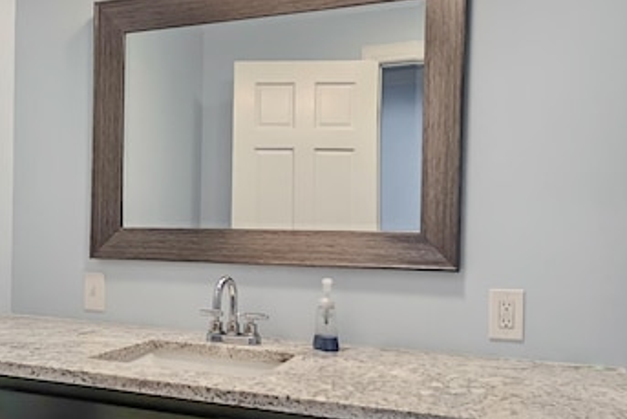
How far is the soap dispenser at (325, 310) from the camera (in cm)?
164.2
